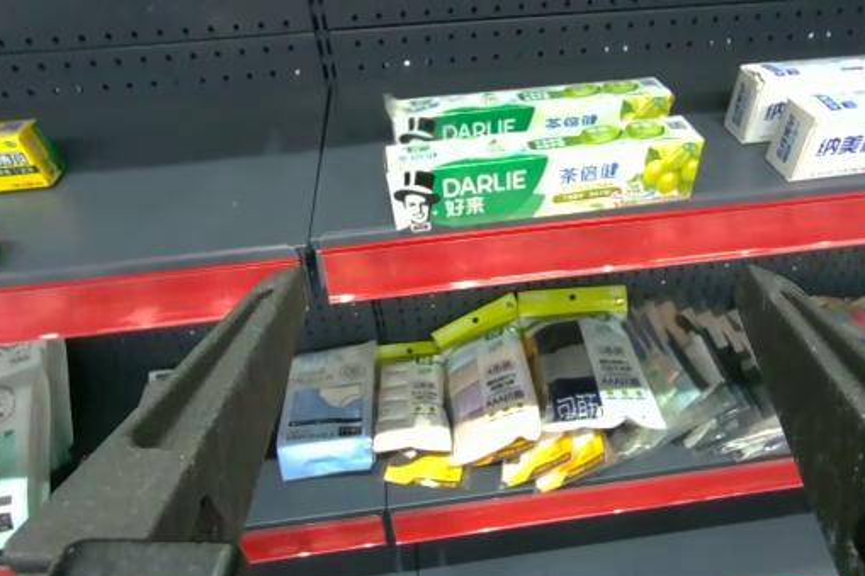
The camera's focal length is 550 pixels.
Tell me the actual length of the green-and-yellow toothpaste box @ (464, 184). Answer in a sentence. The overall length of the green-and-yellow toothpaste box @ (464, 184) works out to 222 mm.
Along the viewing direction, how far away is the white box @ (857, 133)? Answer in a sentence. Along the camera's viewing axis, the white box @ (857, 133) is 400 mm out.
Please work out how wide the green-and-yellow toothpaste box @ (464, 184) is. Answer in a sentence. A gripper closing on the green-and-yellow toothpaste box @ (464, 184) needs an opening of about 57 mm.
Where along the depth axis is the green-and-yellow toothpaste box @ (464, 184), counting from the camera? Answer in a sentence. The camera sees the green-and-yellow toothpaste box @ (464, 184) at a depth of 386 mm.
